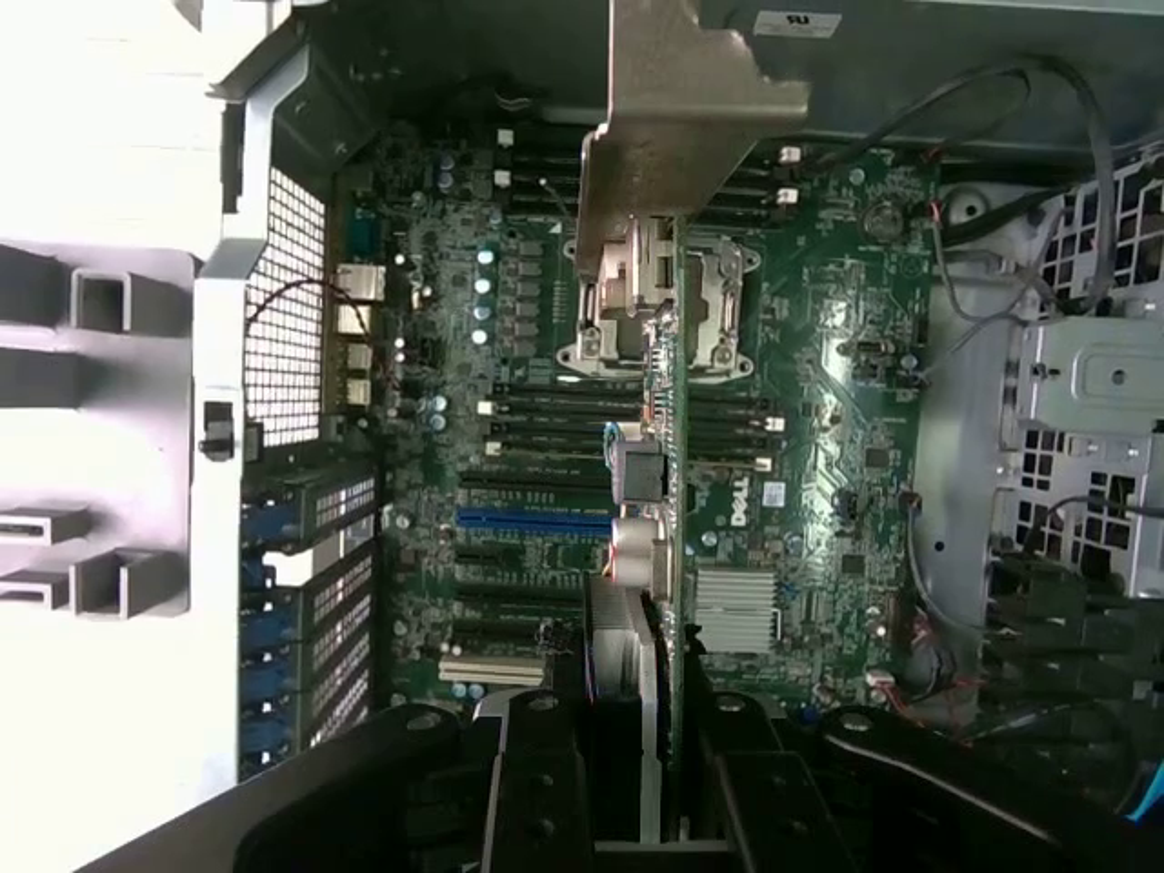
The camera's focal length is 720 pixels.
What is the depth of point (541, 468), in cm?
38.2
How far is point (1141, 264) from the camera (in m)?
0.319
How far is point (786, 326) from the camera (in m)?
0.377
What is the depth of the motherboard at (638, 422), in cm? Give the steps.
Physical size ≈ 28.9 cm
Edge pixels: (375, 419), (917, 427)
Apparent size = sqrt((917 - 375)^2 + (427 - 419)^2) = 542 px
Distance = focal length * physical size / apparent size = 720 * 28.9 / 542 = 38.4 cm
